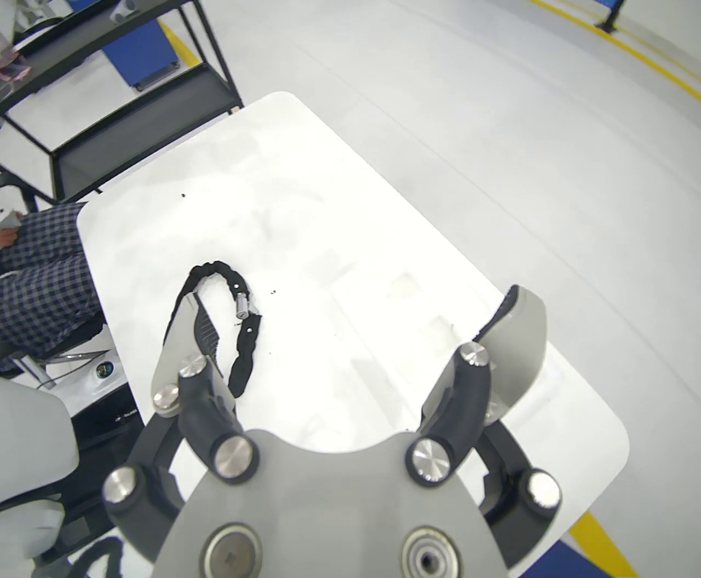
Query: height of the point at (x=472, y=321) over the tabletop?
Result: 29 millimeters
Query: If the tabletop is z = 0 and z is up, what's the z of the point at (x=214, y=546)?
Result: 381 millimeters
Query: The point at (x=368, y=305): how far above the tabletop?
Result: 34 millimeters
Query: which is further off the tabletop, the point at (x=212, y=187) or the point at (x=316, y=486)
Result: The point at (x=316, y=486)
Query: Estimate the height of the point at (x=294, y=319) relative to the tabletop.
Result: 0 millimeters
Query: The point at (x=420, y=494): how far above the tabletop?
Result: 371 millimeters
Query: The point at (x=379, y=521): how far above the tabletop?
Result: 375 millimeters
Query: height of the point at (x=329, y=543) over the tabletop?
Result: 378 millimeters
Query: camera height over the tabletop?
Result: 438 millimeters
